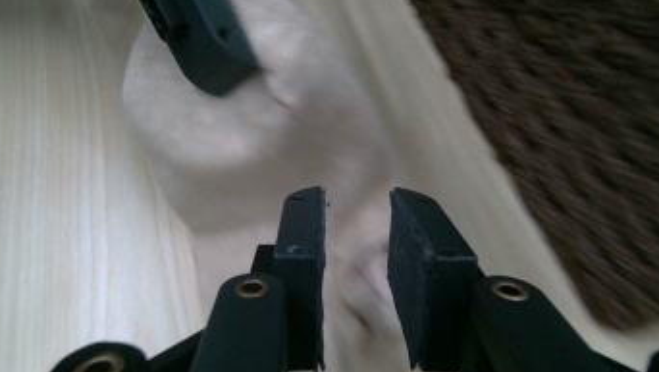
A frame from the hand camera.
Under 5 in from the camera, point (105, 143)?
No
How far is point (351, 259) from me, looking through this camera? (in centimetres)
I'd say 13.9 cm.
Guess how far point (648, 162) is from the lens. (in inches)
Around 5.1 in.
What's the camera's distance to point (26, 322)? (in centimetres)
14.3 cm, roughly.
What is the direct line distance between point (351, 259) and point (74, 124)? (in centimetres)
Looks like 14.1 cm.
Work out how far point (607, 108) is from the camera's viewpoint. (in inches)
The depth is 5.5 in.
